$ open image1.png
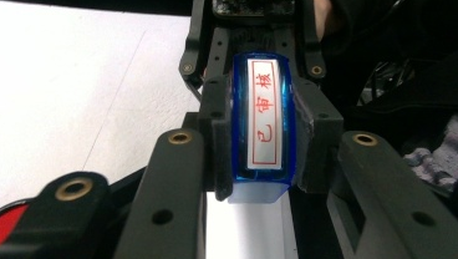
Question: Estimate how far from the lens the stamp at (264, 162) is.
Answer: 9.6 cm.

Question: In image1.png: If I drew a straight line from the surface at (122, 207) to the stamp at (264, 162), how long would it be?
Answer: 4.8 cm.

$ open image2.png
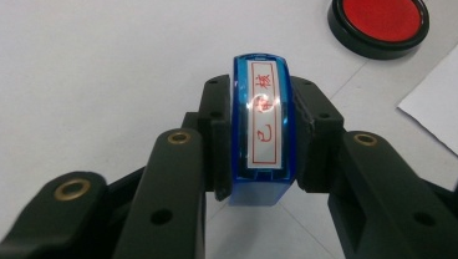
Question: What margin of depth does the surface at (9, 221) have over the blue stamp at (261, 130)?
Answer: 4.2 cm.

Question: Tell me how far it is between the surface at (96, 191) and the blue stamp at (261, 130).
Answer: 5.7 cm.

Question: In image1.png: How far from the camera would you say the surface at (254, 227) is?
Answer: 23.7 cm.

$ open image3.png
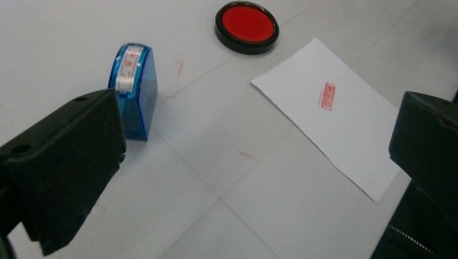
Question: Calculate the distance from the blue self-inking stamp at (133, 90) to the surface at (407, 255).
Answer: 25.2 cm.

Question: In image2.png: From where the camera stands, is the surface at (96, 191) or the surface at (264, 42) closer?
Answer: The surface at (96, 191).

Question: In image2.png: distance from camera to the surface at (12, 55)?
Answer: 17.9 cm.

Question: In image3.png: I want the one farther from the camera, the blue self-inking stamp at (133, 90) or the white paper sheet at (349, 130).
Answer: The white paper sheet.

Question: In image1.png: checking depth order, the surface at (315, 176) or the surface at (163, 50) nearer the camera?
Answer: The surface at (315, 176).

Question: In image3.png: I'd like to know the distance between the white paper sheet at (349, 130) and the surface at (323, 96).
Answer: 4.1 cm.

